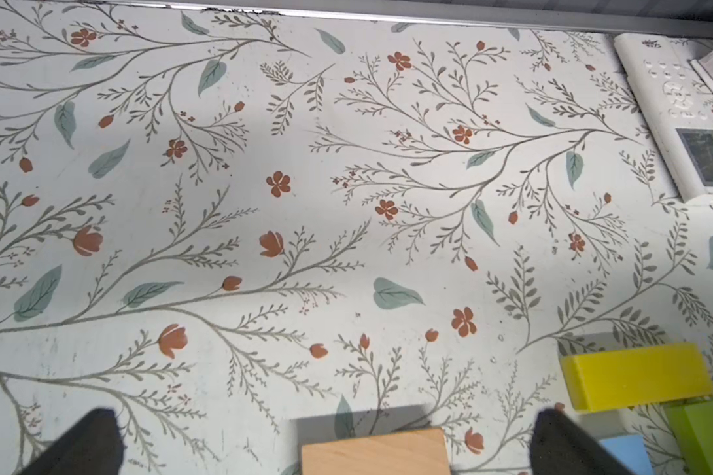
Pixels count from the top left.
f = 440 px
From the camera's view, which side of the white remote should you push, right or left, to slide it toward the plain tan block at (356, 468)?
Right
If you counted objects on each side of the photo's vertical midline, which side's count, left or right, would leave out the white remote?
Left
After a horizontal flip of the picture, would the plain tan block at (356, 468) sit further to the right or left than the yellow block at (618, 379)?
Right
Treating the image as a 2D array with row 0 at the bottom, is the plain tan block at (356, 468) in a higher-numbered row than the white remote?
No
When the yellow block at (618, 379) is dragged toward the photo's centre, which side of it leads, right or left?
Left
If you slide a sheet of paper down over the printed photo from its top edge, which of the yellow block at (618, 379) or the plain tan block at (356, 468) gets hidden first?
The yellow block
